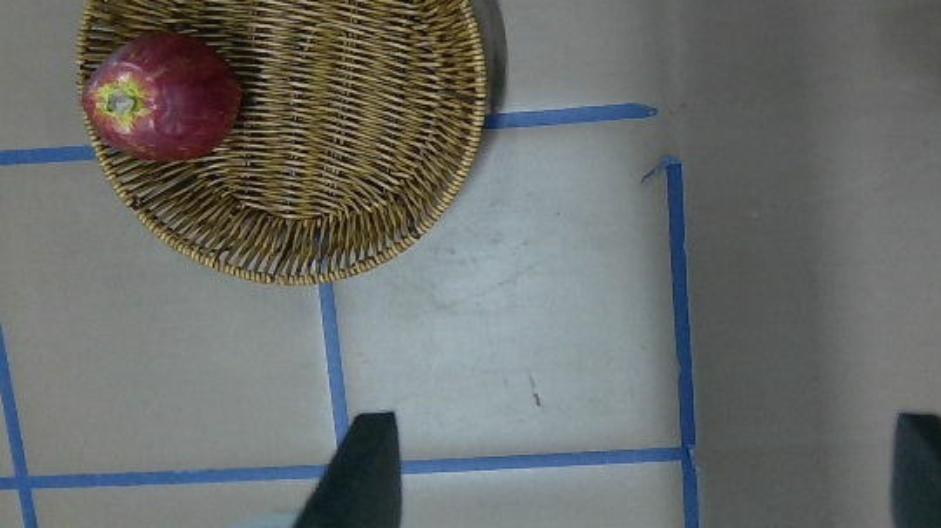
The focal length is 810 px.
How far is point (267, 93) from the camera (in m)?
0.525
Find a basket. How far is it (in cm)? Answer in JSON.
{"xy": [338, 14], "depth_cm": 51.6}
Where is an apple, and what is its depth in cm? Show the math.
Location: (161, 100)
Endpoints: (116, 147), (213, 50)
Span in the image = sqrt((213 - 116)**2 + (147 - 50)**2) = 137 px
Real span ~ 7.8 cm
Depth = focal length * real span / span in the image = 810 * 7.8 / 137 = 46.1 cm
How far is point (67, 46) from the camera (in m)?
0.532
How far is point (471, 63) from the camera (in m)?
0.491
